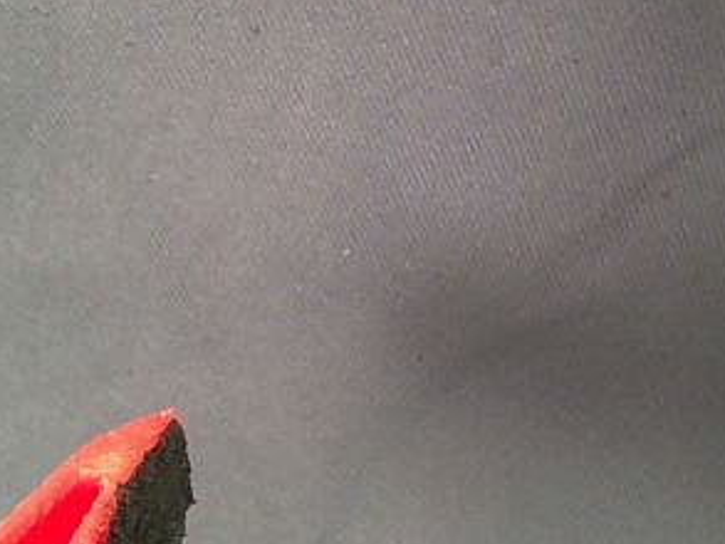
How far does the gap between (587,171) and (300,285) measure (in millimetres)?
57

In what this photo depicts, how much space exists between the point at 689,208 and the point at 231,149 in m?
0.080

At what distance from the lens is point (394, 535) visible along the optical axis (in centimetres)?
20.5

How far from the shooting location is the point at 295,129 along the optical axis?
16.5 cm

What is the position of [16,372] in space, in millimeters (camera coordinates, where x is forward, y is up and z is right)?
(201, -20, -69)

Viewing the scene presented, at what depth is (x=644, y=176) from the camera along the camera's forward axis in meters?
0.157

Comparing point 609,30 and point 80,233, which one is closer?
point 609,30

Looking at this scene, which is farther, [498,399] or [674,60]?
[498,399]

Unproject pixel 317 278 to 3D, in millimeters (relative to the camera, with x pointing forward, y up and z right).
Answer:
(178, -1, -8)

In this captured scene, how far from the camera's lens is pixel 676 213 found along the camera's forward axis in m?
0.159

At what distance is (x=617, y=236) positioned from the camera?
0.163 metres

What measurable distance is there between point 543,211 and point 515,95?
0.022 m

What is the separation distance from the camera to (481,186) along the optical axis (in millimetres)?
164

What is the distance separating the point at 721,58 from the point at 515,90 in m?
0.033

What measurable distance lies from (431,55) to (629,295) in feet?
0.183

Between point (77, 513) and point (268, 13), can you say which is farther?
point (268, 13)

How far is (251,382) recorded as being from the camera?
7.57 inches

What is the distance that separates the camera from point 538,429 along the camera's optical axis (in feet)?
0.609

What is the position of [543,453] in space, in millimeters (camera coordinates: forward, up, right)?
(188, -36, 36)

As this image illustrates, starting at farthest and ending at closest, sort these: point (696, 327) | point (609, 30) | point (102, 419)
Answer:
1. point (102, 419)
2. point (696, 327)
3. point (609, 30)

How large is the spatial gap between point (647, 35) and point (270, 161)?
67mm

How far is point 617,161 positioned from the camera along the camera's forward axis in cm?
15.7

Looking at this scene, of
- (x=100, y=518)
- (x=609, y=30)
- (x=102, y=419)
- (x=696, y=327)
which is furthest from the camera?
(x=102, y=419)
